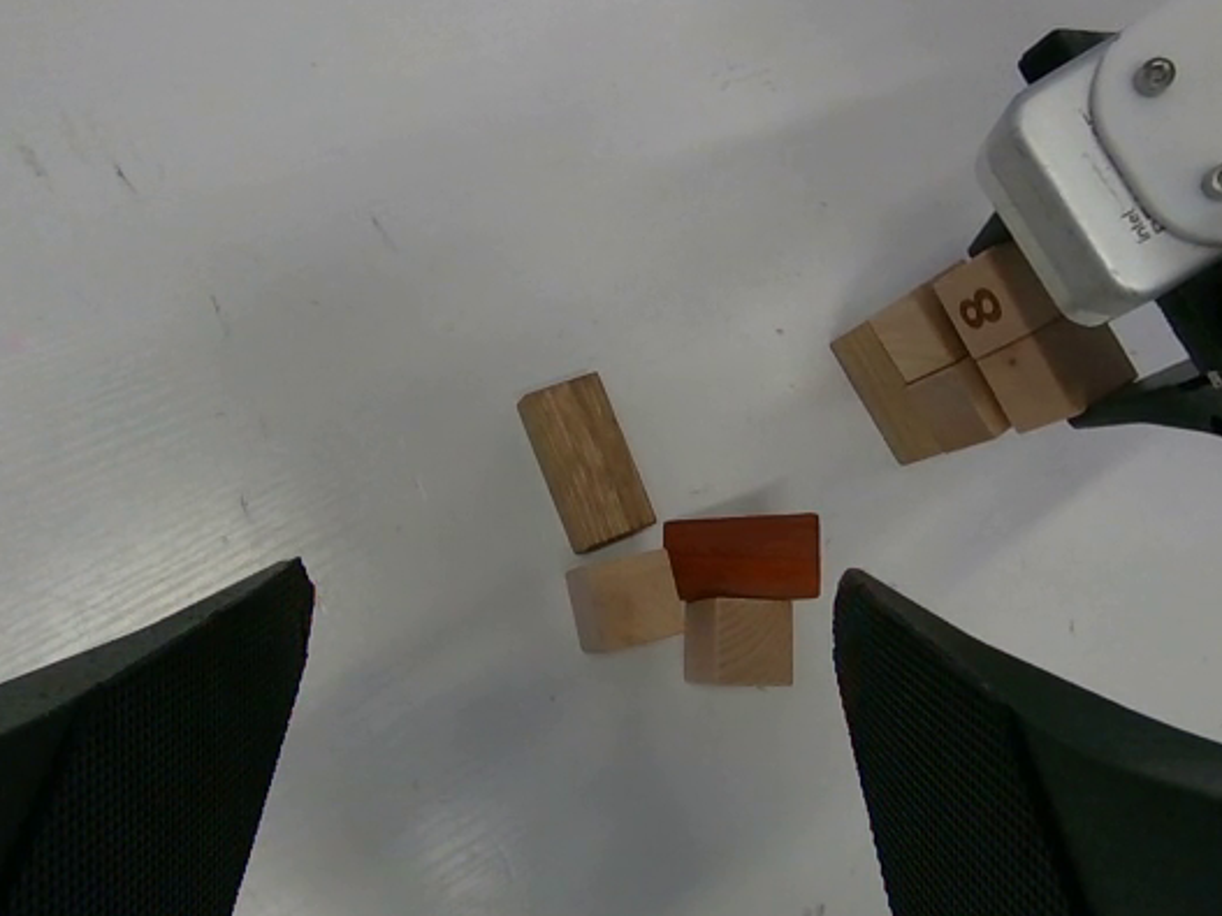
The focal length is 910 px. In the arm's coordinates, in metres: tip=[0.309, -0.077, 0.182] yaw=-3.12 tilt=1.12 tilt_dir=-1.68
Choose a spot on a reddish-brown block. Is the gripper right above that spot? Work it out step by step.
Reddish-brown block: pixel (757, 555)
Spot straight below the gripper: (454, 629)
Error right in the image ≈ 0.103 m
Error up in the image ≈ 0.028 m
Image right, in the arm's axes = (cos(yaw), sin(yaw)) = (cos(-3.12), sin(-3.12)) = (-1.000, -0.022)
Image up, in the arm's axes = (-sin(yaw), cos(yaw)) = (0.022, -1.000)
Move = error right × image right + error up × image up = 0.103 × (-1.000, -0.022) + 0.028 × (0.022, -1.000) = (-0.102, -0.030) m
New position = tip + move = (0.309, -0.077) + (-0.102, -0.030) = (0.207, -0.107) m
Length of the move = √((-0.102)² + (-0.030)²) = 0.106 m
Lined up (within 0.02 m)? 0.106 ≥ 0.02, so no
